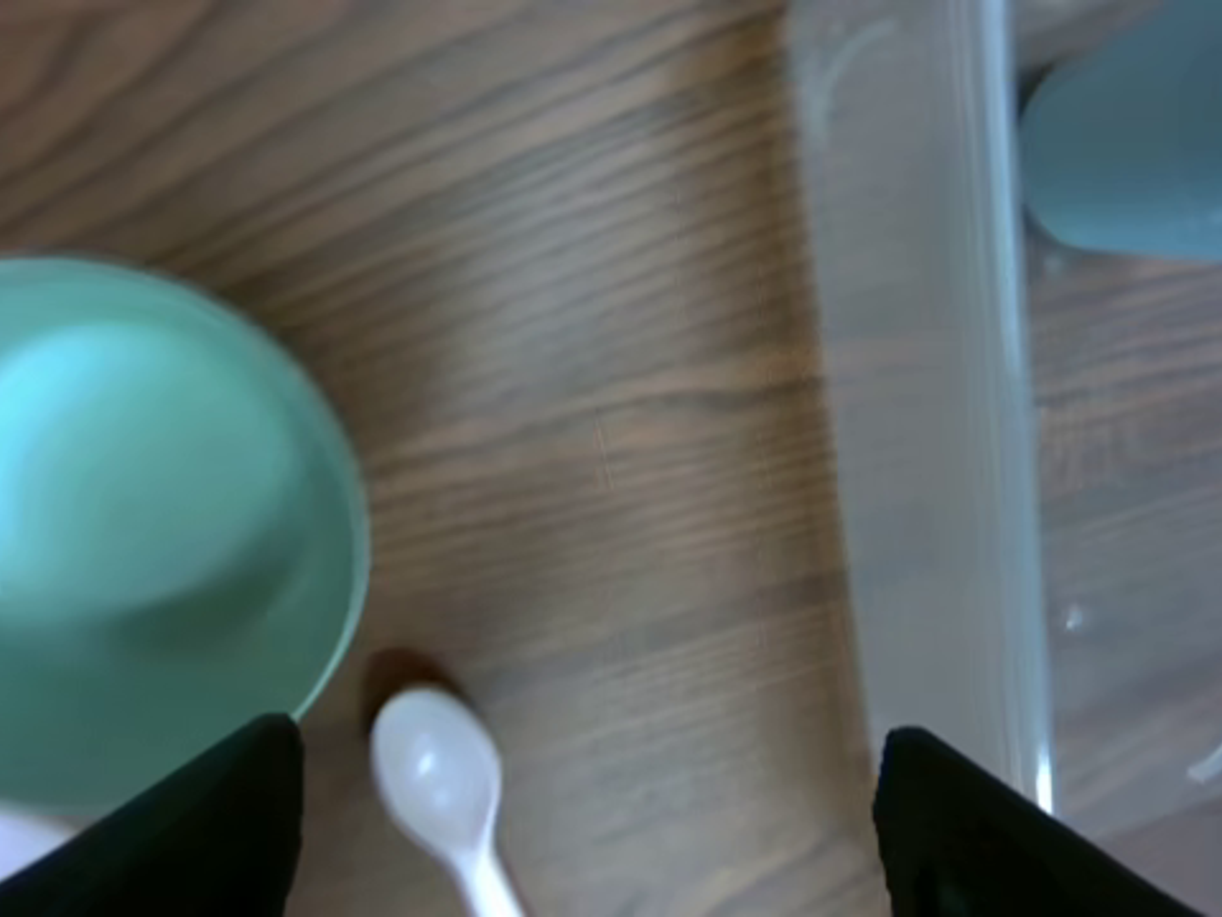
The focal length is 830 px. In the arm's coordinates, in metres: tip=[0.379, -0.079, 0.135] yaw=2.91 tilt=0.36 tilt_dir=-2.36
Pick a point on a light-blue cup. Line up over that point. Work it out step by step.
Light-blue cup: pixel (1218, 131)
Where the gripper would land: (496, 501)
Error right in the picture ≈ 0.145 m
Error up in the picture ≈ 0.091 m
Picture right, in the arm's axes = (cos(yaw), sin(yaw)) = (cos(2.91), sin(2.91)) = (-0.973, 0.230)
Picture up, in the arm's axes = (-sin(yaw), cos(yaw)) = (-0.230, -0.973)
Move = error right × picture right + error up × picture up = 0.145 × (-0.973, 0.230) + 0.091 × (-0.230, -0.973) = (-0.162, -0.055) m
Goal = tip + move = (0.379, -0.079) + (-0.162, -0.055) = (0.217, -0.134) m
Distance to move = √((-0.162)² + (-0.055)²) = 0.171 m
Lined up before moving (within 0.02 m)? 0.171 ≥ 0.02, so no
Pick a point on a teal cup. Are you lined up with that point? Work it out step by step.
Teal cup: pixel (75, 497)
Where the gripper would land: (496, 501)
Error right in the picture ≈ -0.109 m
Error up in the picture ≈ 0.005 m
Picture right, in the arm's axes = (cos(yaw), sin(yaw)) = (cos(2.91), sin(2.91)) = (-0.973, 0.230)
Picture up, in the arm's axes = (-sin(yaw), cos(yaw)) = (-0.230, -0.973)
Move = error right × picture right + error up × picture up = -0.109 × (-0.973, 0.230) + 0.005 × (-0.230, -0.973) = (0.105, -0.030) m
Goal = tip + move = (0.379, -0.079) + (0.105, -0.030) = (0.484, -0.109) m
Distance to move = √(0.105² + (-0.030)²) = 0.109 m
Lined up (within 0.02 m)? 0.109 ≥ 0.02, so no
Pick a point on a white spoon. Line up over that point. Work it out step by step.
White spoon: pixel (436, 765)
Where the gripper would land: (496, 501)
Error right in the picture ≈ -0.018 m
Error up in the picture ≈ -0.074 m
Picture right, in the arm's axes = (cos(yaw), sin(yaw)) = (cos(2.91), sin(2.91)) = (-0.973, 0.230)
Picture up, in the arm's axes = (-sin(yaw), cos(yaw)) = (-0.230, -0.973)
Move = error right × picture right + error up × picture up = -0.018 × (-0.973, 0.230) + (-0.074) × (-0.230, -0.973) = (0.035, 0.068) m
Goal = tip + move = (0.379, -0.079) + (0.035, 0.068) = (0.414, -0.011) m
Distance to move = √(0.035² + 0.068²) = 0.076 m
Lined up before moving (within 0.02 m)? 0.076 ≥ 0.02, so no
